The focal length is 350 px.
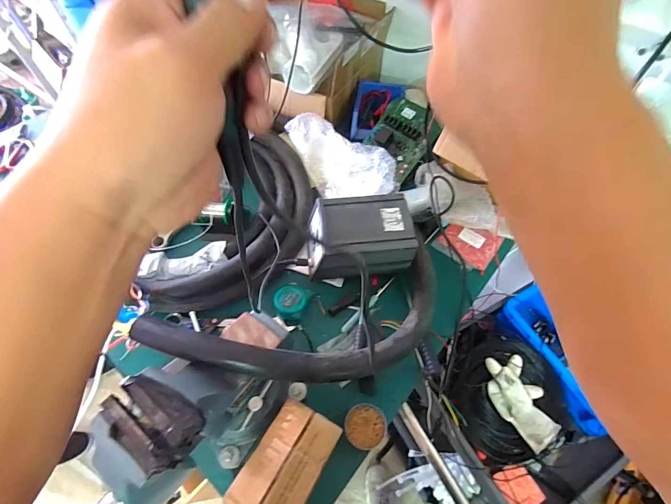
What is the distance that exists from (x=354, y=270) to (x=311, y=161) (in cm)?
31.5

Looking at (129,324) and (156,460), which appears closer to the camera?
(156,460)

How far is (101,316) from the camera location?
16.0 centimetres

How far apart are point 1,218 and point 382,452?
4.123 feet

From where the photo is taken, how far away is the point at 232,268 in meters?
0.640

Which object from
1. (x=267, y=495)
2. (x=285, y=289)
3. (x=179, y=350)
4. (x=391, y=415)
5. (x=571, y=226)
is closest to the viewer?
(x=571, y=226)

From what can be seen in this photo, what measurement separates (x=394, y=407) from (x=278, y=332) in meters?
0.247

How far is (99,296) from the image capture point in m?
0.153

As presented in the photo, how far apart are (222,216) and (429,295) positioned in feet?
1.452

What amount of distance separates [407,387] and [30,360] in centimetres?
55.4

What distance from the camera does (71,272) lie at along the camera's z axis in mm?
139

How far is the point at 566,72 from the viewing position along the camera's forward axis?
103 millimetres

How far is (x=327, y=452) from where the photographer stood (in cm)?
44.7

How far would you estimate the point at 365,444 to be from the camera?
0.526m

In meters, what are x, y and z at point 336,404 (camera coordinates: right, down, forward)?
(0.002, 0.252, 0.573)

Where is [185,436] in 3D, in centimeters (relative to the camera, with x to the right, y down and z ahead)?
(-16.3, 20.0, 37.6)

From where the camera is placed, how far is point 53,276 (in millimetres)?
135

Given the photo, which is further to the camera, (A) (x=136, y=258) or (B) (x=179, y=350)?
(B) (x=179, y=350)

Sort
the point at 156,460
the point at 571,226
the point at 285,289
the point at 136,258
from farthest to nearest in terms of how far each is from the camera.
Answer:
the point at 285,289 > the point at 156,460 > the point at 136,258 > the point at 571,226

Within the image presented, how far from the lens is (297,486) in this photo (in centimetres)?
42.2

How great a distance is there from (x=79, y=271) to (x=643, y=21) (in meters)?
0.649

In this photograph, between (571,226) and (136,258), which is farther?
(136,258)

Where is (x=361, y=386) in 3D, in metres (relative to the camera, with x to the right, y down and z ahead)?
(0.044, 0.224, 0.578)
